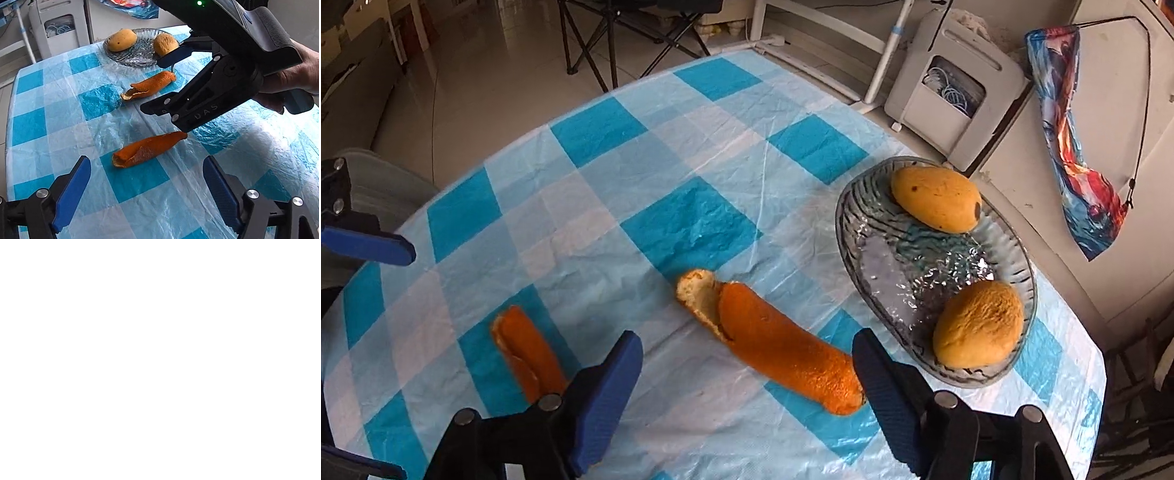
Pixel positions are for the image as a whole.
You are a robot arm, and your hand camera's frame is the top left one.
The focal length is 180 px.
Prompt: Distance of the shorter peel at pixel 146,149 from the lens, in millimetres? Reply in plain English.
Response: The estimated depth of the shorter peel at pixel 146,149 from the camera is 164 millimetres.

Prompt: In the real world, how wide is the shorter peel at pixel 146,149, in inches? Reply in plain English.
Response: The real width of the shorter peel at pixel 146,149 is roughly 0.8 inches.

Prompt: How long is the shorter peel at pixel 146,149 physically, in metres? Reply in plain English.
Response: In the real world, the longest dimension of the shorter peel at pixel 146,149 is about 0.079 metres.

